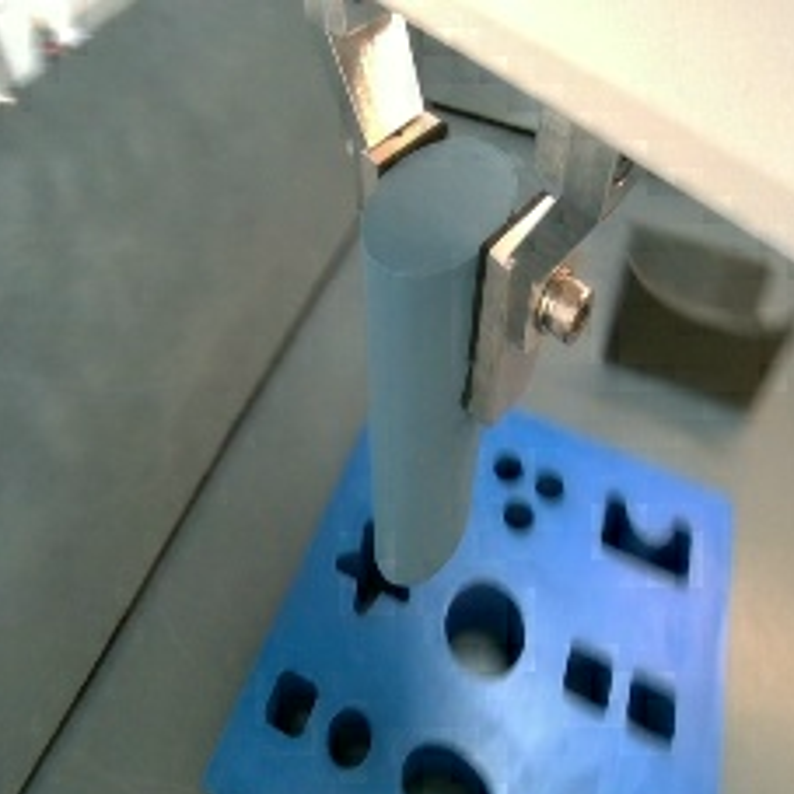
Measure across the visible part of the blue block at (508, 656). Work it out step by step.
Actual size: about 24.0 cm
Opposite edges: (266, 646), (720, 666)
Size in the image = sqrt((720 - 266)^2 + (666 - 646)^2) = 454 px
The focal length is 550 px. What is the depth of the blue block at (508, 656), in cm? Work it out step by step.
Distance from the camera = focal length * actual size / size in the image = 550 * 24.0 / 454 = 29.1 cm
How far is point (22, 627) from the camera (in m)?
0.306
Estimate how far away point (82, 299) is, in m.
0.348
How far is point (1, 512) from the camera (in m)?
0.305
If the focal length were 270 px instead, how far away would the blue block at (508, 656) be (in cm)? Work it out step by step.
Distance from the camera = focal length * actual size / size in the image = 270 * 24.0 / 454 = 14.3 cm
